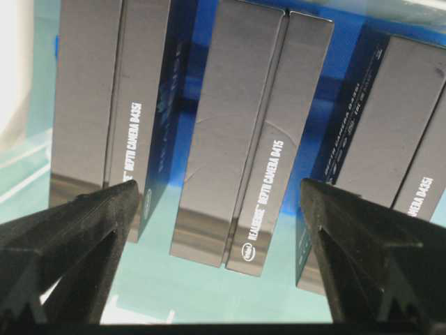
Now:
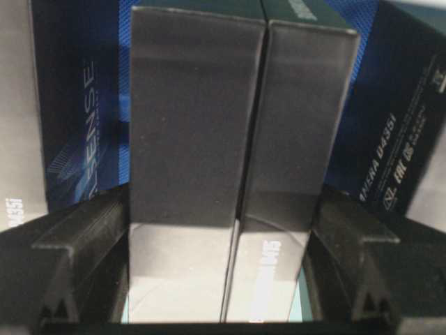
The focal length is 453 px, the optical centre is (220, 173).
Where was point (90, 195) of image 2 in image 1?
[165, 129]
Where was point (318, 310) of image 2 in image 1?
on the gripper
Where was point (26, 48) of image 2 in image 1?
[164, 15]
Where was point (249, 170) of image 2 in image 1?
[272, 93]
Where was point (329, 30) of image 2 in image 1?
[320, 17]
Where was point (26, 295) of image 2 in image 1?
on the gripper
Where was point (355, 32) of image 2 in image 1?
[333, 20]
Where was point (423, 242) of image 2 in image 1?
on the gripper
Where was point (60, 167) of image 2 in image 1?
[161, 92]
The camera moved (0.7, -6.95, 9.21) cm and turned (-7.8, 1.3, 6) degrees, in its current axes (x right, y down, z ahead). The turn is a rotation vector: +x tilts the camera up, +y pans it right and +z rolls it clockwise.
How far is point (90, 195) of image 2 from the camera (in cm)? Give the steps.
Match in image 1: (165, 129)
Lens distortion: small
With the camera's turn undone = (165, 129) rotated by (7.8, -1.3, -6) degrees = (146, 72)
Shift in y = 72 - 195 = -123 px
Pixels from centre = 72 - 173 = -101 px
Depth = (focal length · move down - pixels from centre · move ahead) / shift = (453 · (-6.95) - (-101) · 9.21) / (-123) = (-3148.35 - (-930.21)) / (-123) = -2218.14 / (-123) = 18.0 cm
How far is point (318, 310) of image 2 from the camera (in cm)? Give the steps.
Match in image 1: it moves with the camera, so can't triangulate
Depth by eye ≈ 12.4 cm
